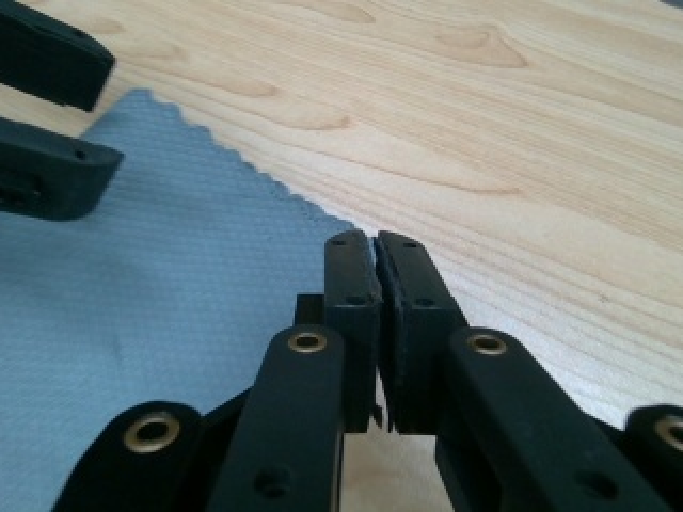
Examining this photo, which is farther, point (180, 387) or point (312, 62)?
point (312, 62)

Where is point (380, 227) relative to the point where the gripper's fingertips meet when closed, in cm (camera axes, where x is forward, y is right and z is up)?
(3.8, 0.6, 1.6)

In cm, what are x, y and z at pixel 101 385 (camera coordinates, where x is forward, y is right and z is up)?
(12.0, -6.3, -3.4)

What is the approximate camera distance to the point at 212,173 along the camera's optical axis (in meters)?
0.148

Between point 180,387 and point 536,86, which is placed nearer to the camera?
point 180,387

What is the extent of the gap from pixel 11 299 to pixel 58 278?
1.5 centimetres

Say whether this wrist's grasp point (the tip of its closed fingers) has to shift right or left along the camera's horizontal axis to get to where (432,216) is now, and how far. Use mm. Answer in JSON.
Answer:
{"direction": "right", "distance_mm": 23}

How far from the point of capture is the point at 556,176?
158 millimetres

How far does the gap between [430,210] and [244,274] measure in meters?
0.063

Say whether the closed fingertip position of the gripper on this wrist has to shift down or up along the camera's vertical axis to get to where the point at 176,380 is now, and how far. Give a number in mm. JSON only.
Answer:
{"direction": "down", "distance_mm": 26}

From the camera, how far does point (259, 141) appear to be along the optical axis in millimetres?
169

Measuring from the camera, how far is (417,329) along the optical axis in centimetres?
6.9

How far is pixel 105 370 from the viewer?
12.5 centimetres

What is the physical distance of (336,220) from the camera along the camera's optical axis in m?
0.150

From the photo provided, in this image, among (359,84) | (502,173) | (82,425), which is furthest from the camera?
(359,84)

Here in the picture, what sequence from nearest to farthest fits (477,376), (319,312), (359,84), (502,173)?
(477,376) → (319,312) → (502,173) → (359,84)

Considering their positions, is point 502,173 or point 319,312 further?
point 502,173

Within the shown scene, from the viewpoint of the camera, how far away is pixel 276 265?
0.139 m

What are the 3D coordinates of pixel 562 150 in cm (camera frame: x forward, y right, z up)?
(16.3, 7.7, 3.7)

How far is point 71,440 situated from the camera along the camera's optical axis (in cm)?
11.7

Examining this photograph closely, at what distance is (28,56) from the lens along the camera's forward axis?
135mm

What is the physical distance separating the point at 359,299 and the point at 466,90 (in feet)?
0.447

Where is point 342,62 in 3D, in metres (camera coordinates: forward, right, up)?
(0.188, 0.000, 0.079)

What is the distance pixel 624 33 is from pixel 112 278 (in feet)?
0.714

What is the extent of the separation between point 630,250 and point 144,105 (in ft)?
0.535

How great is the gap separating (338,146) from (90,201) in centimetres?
8.3

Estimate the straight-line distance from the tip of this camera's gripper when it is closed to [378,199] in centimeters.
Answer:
5.0
